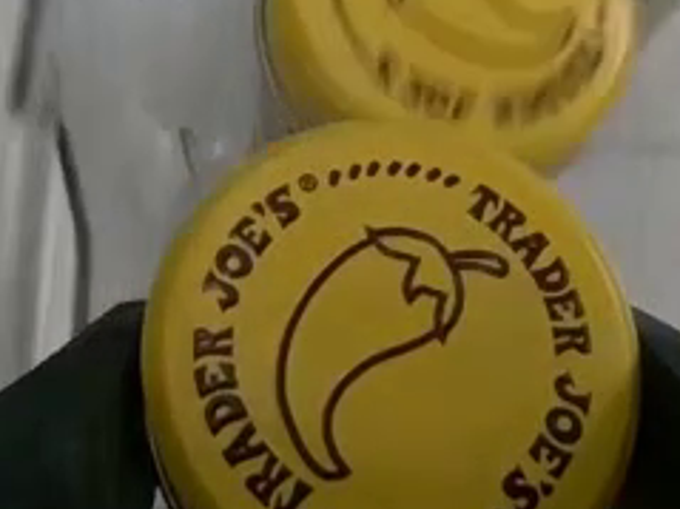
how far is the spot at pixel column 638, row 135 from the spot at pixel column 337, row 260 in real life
Looks like 7.0 in.
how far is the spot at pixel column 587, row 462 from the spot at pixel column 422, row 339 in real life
Looks like 0.7 in.
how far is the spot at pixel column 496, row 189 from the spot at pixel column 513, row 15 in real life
Looks like 1.3 in.
